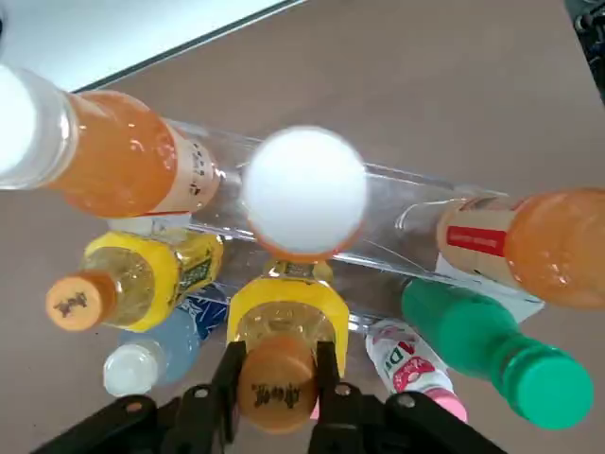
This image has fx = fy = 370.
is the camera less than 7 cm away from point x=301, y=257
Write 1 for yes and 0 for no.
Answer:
0
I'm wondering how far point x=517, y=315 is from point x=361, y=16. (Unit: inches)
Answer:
I'd say 16 in.
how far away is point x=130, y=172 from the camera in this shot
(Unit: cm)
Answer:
I'd say 17 cm.
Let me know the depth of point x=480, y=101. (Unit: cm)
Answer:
I'd say 49 cm.
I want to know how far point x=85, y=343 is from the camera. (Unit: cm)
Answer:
Its depth is about 50 cm.
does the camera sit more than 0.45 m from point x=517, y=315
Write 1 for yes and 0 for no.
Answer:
0
